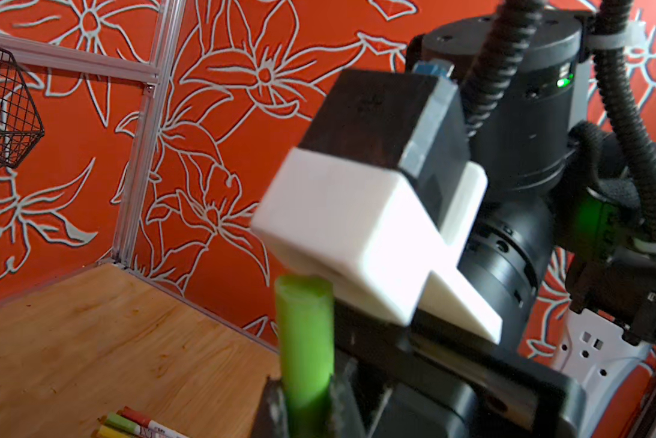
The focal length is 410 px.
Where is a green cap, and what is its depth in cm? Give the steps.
Pixel: (303, 294)
Endpoints: (280, 365), (334, 361)
Apparent size = sqrt((334 - 280)**2 + (365 - 361)**2) = 54 px
Real size ~ 1.1 cm
Depth = focal length * real size / apparent size = 410 * 1.1 / 54 = 8.4 cm
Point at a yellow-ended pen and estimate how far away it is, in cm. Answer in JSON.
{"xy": [107, 434], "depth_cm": 49.9}
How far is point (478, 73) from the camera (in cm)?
9.5
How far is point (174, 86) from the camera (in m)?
0.873
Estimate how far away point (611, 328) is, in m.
0.373
